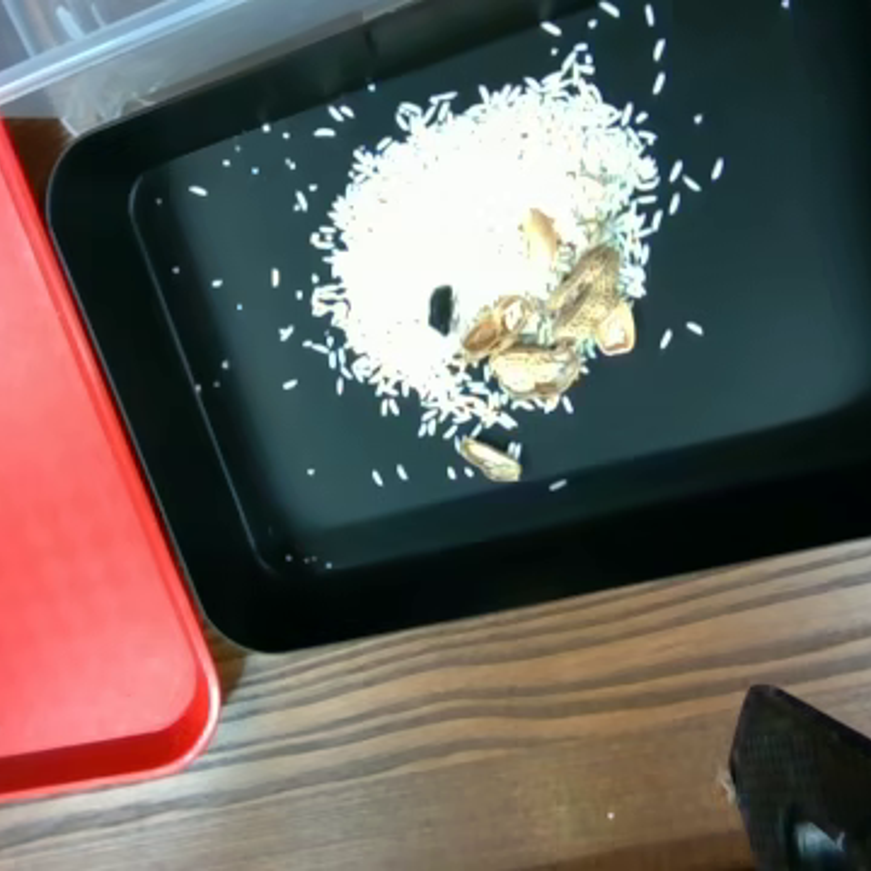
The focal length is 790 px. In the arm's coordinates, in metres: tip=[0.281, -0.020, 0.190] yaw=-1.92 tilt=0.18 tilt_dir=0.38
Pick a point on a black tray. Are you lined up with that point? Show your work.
Black tray: at (828, 424)
Going straight down, the gripper lands at: (426, 376)
Offset right in the picture ≈ 0.139 m
Offset up in the picture ≈ -0.012 m
Picture right, in the arm's axes = (cos(yaw), sin(yaw)) = (cos(-1.92), sin(-1.92)) = (-0.342, -0.940)
Picture up, in the arm's axes = (-sin(yaw), cos(yaw)) = (0.940, -0.342)
Move = offset right × picture right + offset up × picture up = 0.139 × (-0.342, -0.940) + (-0.012) × (0.940, -0.342) = (-0.059, -0.127) m
Goal = tip + move = (0.281, -0.020) + (-0.059, -0.127) = (0.222, -0.147) m
Distance to move = √((-0.059)² + (-0.127)²) = 0.140 m
Lined up (within 0.02 m)? 0.140 ≥ 0.02, so no
